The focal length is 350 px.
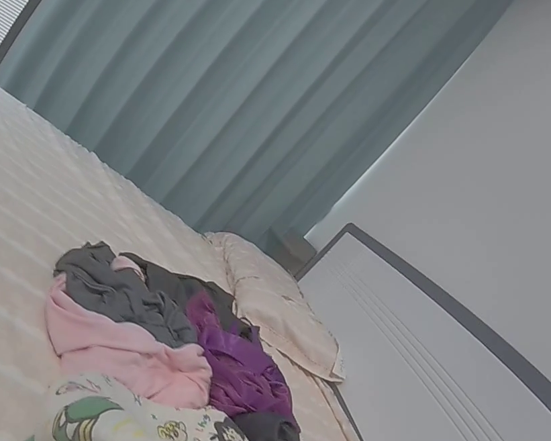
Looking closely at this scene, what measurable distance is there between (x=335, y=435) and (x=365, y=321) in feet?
1.349

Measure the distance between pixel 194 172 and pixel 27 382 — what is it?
56.79 inches

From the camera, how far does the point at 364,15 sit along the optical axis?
1644 mm

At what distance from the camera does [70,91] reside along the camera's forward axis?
1409 mm

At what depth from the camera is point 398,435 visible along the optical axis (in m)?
0.751

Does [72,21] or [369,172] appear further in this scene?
[369,172]

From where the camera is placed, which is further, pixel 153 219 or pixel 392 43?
pixel 392 43

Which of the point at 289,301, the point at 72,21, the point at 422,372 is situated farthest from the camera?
the point at 72,21

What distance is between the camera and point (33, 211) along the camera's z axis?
0.571m

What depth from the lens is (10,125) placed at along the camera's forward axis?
831 mm

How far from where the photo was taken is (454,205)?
121.9 centimetres

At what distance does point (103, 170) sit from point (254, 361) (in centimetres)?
89.0

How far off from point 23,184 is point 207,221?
1170 mm

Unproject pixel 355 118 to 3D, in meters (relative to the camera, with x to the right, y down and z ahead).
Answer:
(0.412, -0.520, 1.806)

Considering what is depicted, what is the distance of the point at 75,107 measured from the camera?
143.0cm

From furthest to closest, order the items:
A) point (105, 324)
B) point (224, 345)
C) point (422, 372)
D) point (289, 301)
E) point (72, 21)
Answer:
point (72, 21)
point (289, 301)
point (422, 372)
point (224, 345)
point (105, 324)

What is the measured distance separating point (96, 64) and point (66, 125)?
1.030 feet

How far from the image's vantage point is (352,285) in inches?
50.59

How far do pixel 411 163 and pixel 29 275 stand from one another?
157.3 cm

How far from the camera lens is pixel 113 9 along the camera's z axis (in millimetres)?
1375

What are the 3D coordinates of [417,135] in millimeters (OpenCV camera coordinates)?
(703, -426, 1730)

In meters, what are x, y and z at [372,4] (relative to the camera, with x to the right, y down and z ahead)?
(0.511, -1.067, 1.640)

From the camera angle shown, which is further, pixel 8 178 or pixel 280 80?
pixel 280 80
